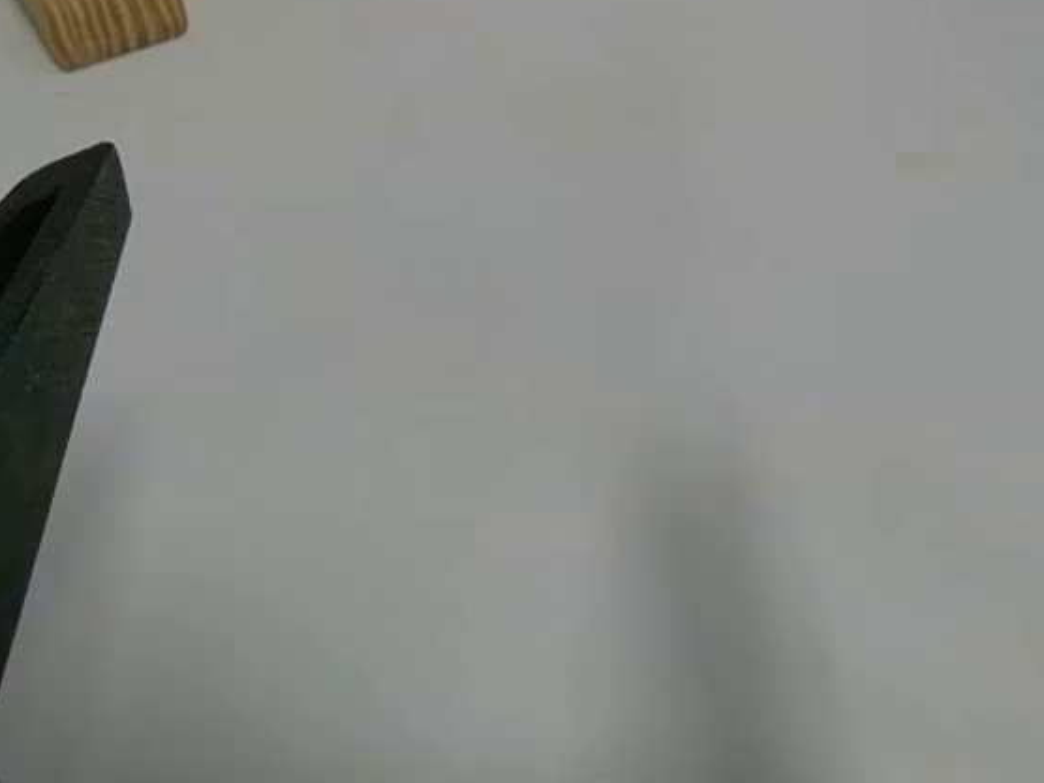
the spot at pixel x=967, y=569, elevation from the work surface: 0 cm
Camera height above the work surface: 18 cm
